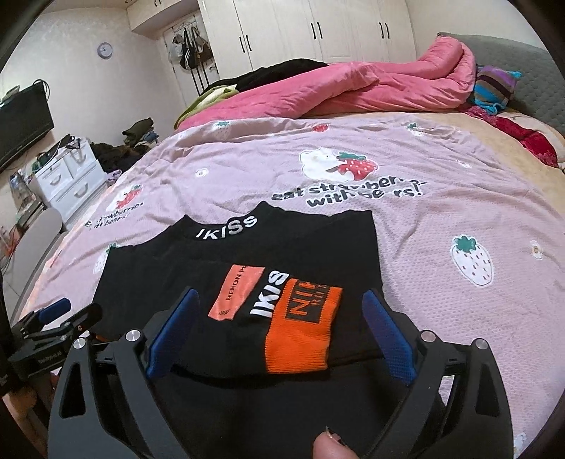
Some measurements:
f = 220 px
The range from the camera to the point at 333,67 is 66.1 cm.
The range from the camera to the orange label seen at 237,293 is 20.5 cm.
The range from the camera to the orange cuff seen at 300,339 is 15.4 cm.
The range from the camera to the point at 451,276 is 17.3 cm.
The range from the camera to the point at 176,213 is 35.8 cm.
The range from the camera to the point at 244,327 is 17.1 cm.
